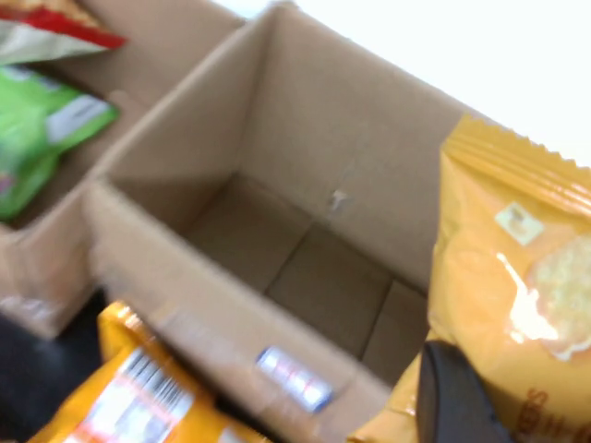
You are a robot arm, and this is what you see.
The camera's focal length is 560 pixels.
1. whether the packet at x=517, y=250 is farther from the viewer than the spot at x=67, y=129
no
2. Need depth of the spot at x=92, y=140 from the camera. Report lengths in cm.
45.9 cm or so.
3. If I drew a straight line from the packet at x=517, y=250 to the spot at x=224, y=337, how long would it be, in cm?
roughly 21.5 cm
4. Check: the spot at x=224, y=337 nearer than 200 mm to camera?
no
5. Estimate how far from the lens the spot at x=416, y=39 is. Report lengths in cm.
39.0 cm or so.
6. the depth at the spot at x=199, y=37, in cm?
That's 42.1 cm.
